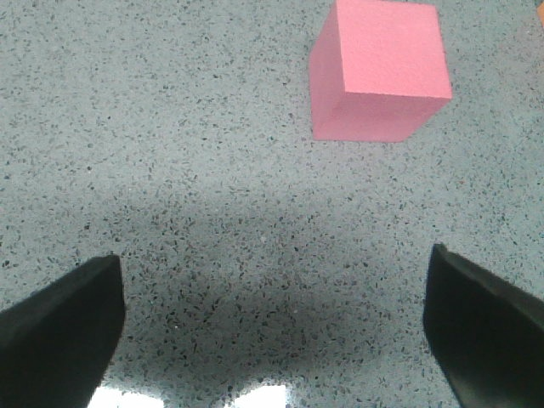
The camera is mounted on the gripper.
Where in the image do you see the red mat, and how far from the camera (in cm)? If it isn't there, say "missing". missing
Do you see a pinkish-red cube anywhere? yes
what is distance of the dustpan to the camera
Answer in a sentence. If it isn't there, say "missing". missing
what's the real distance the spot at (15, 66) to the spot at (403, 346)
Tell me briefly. Just about 27.1 centimeters.
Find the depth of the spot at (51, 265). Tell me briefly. Maybe 21.3 centimeters.
